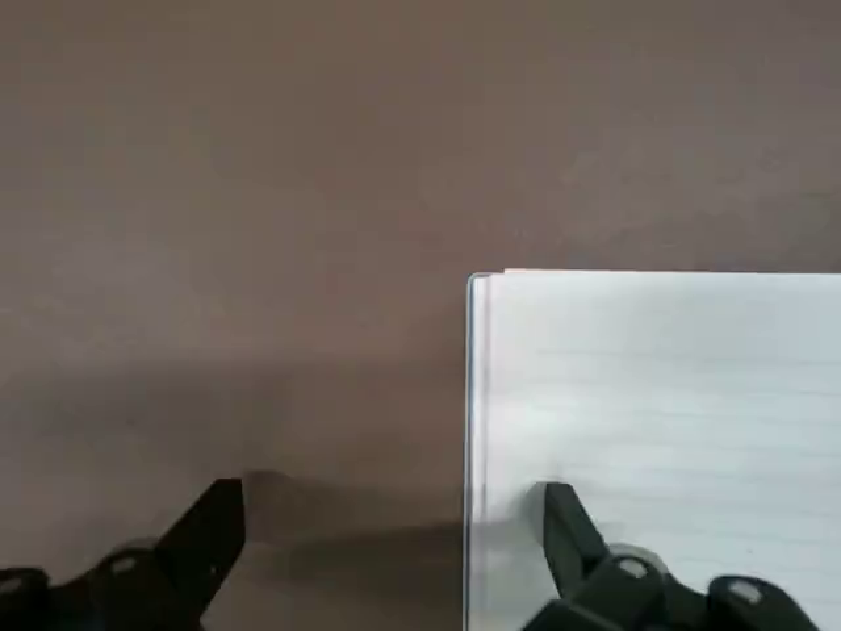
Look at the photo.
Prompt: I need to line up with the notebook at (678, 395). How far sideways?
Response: right: 0.08 m

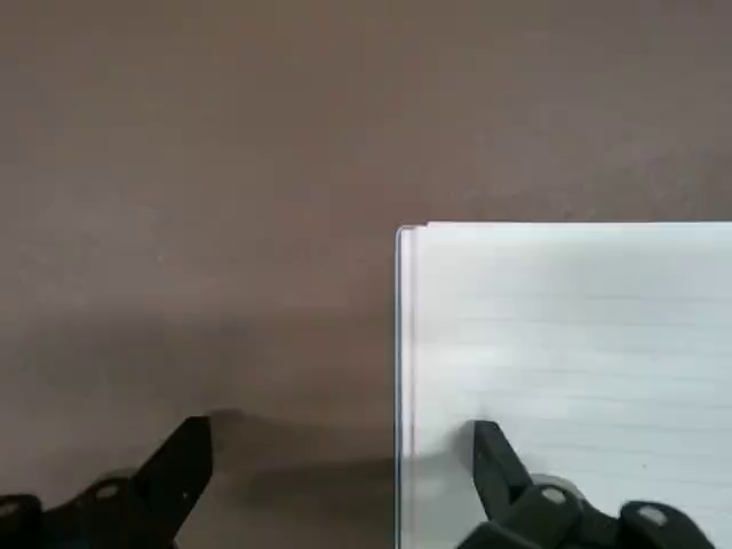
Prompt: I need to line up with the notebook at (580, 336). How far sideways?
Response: right: 0.08 m

